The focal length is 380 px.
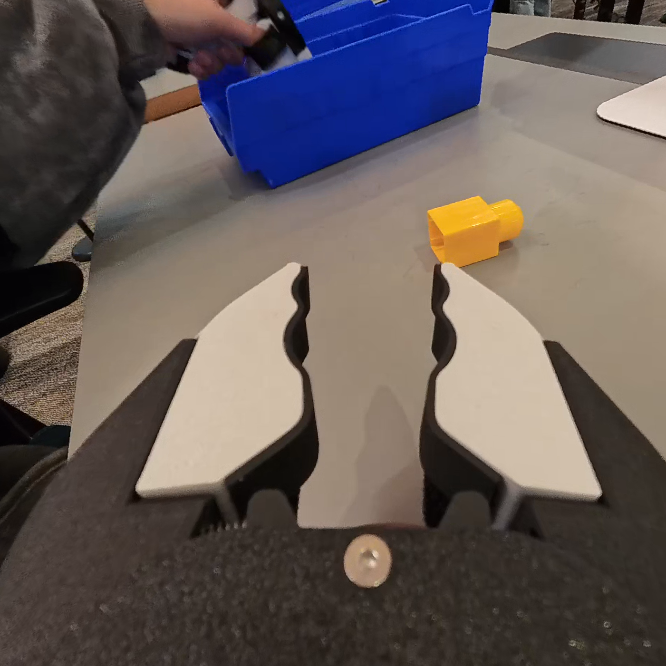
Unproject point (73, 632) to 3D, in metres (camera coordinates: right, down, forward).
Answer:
(-0.028, 0.033, 0.050)

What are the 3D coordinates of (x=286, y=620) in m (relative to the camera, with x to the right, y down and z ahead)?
(-0.005, 0.033, 0.049)

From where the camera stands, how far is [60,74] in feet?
0.957

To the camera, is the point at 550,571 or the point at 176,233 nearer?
the point at 550,571

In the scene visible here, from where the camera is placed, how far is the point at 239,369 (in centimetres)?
8.7

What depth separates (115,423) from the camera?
78 mm

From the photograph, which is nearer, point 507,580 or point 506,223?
point 507,580

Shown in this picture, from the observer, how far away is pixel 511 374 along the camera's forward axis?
8.0 centimetres

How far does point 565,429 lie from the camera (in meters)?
0.069

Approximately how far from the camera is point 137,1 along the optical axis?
30.3cm

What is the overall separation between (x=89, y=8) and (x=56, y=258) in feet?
6.763

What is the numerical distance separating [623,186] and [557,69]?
28.3cm

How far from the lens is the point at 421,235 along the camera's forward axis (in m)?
0.282

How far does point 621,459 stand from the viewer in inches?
2.49

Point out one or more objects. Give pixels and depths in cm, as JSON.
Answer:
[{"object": "yellow one-stud block", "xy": [472, 229], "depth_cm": 22.8}, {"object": "grey table", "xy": [657, 333], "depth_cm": 18.1}]

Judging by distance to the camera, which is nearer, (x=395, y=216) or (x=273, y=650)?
(x=273, y=650)

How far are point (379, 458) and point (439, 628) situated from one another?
0.463ft

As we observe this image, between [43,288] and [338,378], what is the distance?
329mm
